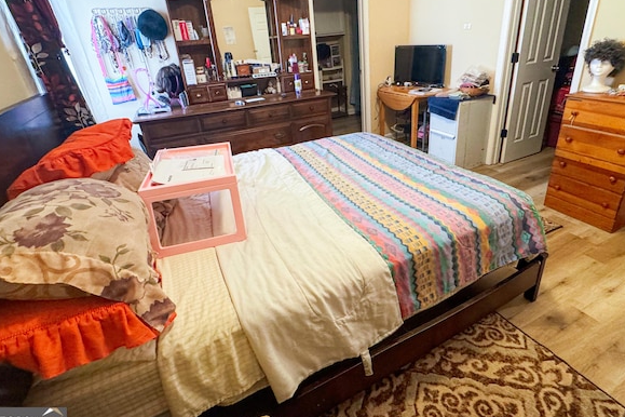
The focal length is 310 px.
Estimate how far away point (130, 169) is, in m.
1.389
